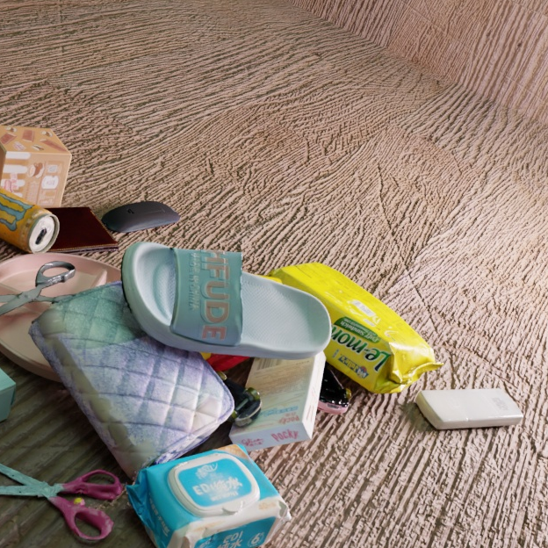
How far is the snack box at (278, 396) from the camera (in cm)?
90.0
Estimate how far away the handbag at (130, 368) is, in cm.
81.4
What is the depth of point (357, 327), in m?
1.022
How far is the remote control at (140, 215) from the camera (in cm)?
118.0
